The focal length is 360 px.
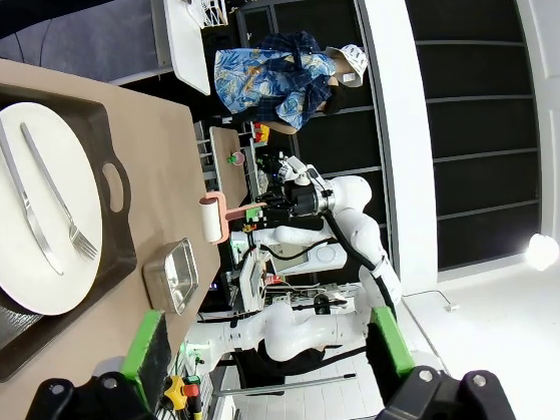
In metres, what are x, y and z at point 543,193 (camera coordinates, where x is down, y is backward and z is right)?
(-0.278, -4.848, 4.296)

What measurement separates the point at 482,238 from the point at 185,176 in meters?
5.336

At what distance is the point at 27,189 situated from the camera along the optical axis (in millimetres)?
349

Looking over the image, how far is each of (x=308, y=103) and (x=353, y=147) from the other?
3.032 metres

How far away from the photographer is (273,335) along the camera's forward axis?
3.752 ft

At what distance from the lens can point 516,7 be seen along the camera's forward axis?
4.152 metres

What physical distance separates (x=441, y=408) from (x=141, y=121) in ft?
2.633

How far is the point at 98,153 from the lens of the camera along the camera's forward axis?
0.545 meters

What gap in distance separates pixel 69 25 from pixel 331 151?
3.716 metres

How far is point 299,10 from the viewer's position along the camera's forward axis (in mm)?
4388

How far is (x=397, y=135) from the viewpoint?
4569mm

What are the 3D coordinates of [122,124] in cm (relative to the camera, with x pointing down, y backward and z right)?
(-17.1, -66.4, -31.1)

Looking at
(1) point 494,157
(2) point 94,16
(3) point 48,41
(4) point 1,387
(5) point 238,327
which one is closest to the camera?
(4) point 1,387

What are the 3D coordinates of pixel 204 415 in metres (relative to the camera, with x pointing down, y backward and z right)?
(0.769, -1.196, -0.275)

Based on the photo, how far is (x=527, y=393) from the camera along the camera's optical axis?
2529mm

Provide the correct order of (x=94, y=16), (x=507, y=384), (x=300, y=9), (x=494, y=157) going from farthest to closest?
1. (x=494, y=157)
2. (x=300, y=9)
3. (x=507, y=384)
4. (x=94, y=16)

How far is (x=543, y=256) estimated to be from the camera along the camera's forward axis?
8.422ft

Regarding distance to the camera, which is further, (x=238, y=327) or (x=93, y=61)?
(x=93, y=61)

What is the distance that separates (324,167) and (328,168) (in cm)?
5.8

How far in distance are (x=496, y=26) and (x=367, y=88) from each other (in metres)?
2.352

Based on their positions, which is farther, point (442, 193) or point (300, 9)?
point (442, 193)

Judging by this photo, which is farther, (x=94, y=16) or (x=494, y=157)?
(x=494, y=157)

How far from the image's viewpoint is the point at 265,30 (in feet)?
14.676
